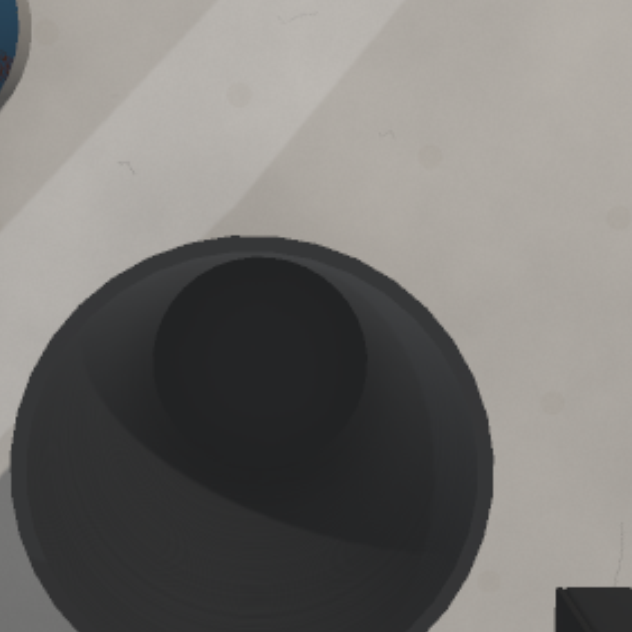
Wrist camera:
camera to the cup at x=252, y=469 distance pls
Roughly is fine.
Estimated at 0.30 m.
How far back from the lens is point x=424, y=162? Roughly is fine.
Its depth is about 0.29 m.
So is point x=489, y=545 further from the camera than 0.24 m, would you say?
yes
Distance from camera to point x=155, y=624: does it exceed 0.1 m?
yes
